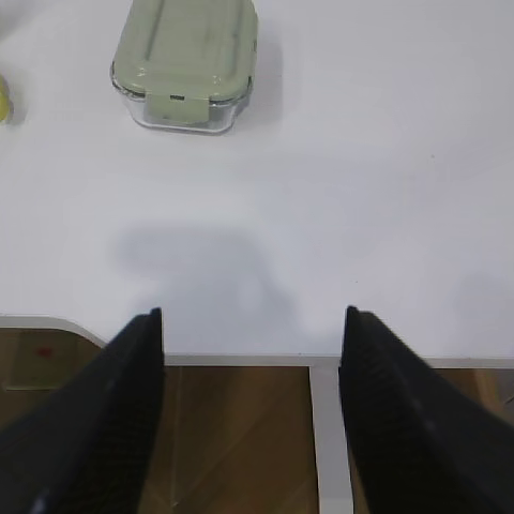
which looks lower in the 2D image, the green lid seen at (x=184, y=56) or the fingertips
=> In the 2D image, the fingertips appear lower than the green lid seen at (x=184, y=56).
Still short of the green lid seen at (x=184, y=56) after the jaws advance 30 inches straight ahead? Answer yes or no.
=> No.
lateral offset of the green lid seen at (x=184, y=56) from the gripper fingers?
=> 1.7 inches to the left, roughly.
